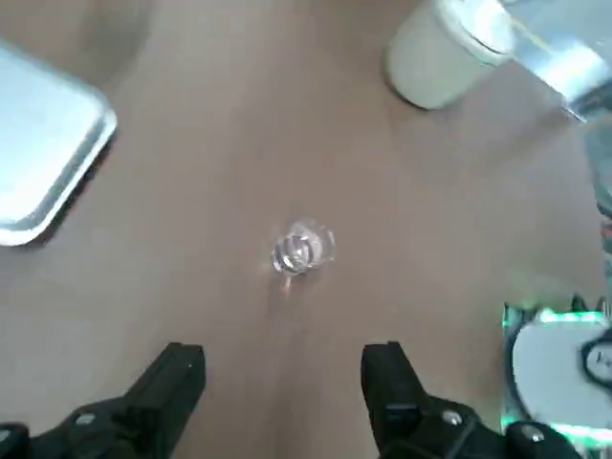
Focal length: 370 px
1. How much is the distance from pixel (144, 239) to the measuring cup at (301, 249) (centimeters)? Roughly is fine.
Roughly 16 cm in a straight line.
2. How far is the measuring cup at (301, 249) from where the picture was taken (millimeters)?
The camera is 422 mm from the measuring cup at (301, 249).
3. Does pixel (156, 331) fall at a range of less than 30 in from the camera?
yes
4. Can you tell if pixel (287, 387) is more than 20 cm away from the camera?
yes
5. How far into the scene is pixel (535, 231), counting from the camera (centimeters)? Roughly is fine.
Maybe 64 cm.
